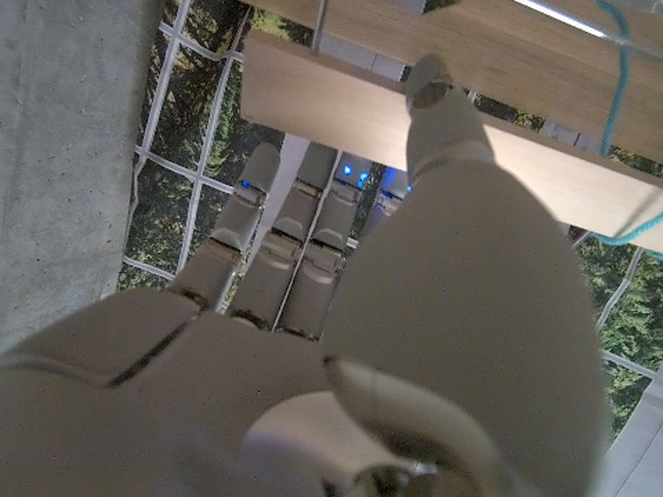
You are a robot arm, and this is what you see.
> Can you see whether the spot at <2, 129> or the spot at <134, 84> is farther from the camera? Reply in plain English.
From the camera's viewpoint, the farther of the spot at <2, 129> and the spot at <134, 84> is the spot at <134, 84>.
> Can you see whether the spot at <69, 227> or the spot at <84, 51> is farther from the camera? Reply in plain English.
From the camera's viewpoint, the farther of the spot at <69, 227> and the spot at <84, 51> is the spot at <69, 227>.
> At what distance from the camera does the spot at <660, 358> appear? Reply in plain English.
By my estimate, the spot at <660, 358> is 49.9 centimeters from the camera.
> Quick one: depth of the spot at <167, 98>? Reply in plain English.
In camera coordinates, the spot at <167, 98> has a depth of 56.3 centimeters.
> Guess how far the spot at <94, 101> is from the lens. Reply in plain English.
The depth of the spot at <94, 101> is 53.1 centimeters.
> What's the straight distance from the spot at <167, 98> over to the spot at <94, 101>? Reply in plain English.
A straight line from the spot at <167, 98> to the spot at <94, 101> would be 11.4 centimeters long.
> Quick check: how far is the spot at <69, 227> from the spot at <2, 129>? Reply in plain English.
In the real scene, the spot at <69, 227> and the spot at <2, 129> are separated by 18.6 centimeters, point to point.
